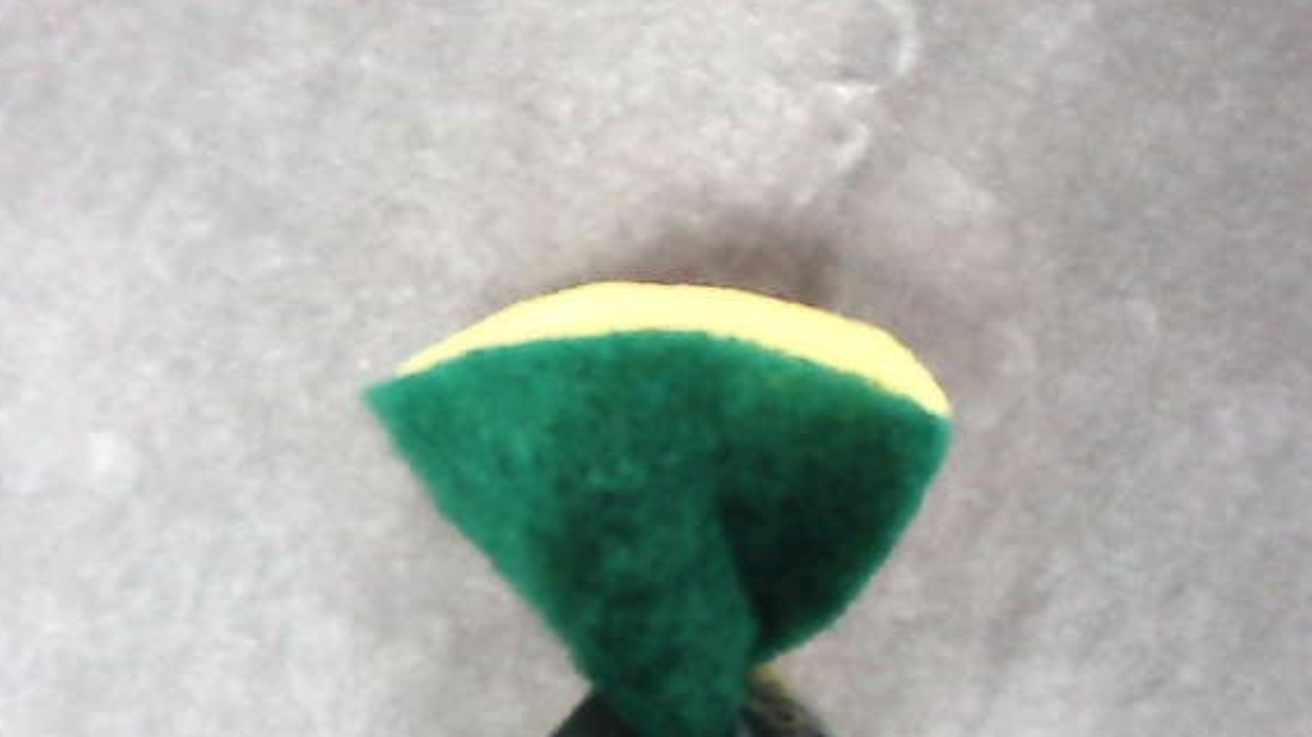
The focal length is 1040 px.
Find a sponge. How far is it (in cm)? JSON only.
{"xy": [687, 464], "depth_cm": 11.2}
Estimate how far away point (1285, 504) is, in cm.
13.9
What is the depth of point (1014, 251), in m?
0.14
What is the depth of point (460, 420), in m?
0.12
